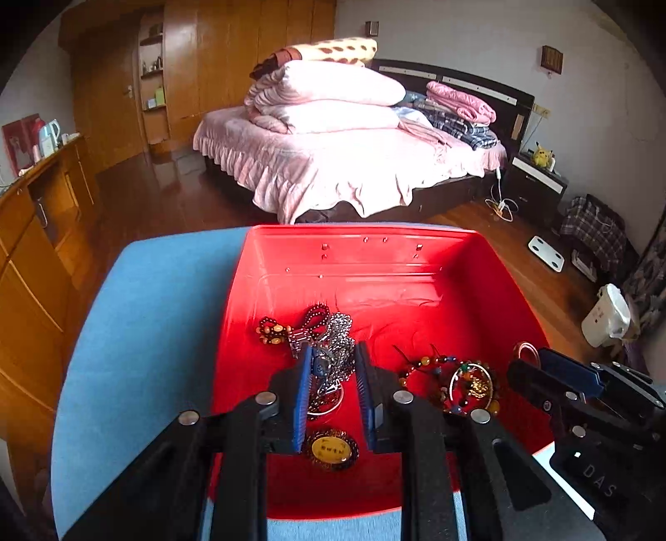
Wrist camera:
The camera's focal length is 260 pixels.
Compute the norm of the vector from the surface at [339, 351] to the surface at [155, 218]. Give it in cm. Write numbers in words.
One hundred seventy-five centimetres
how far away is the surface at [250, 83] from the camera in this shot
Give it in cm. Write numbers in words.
Two hundred thirty centimetres
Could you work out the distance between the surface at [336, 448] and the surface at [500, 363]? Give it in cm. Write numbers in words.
Eighteen centimetres
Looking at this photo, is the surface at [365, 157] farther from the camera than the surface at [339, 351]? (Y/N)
Y
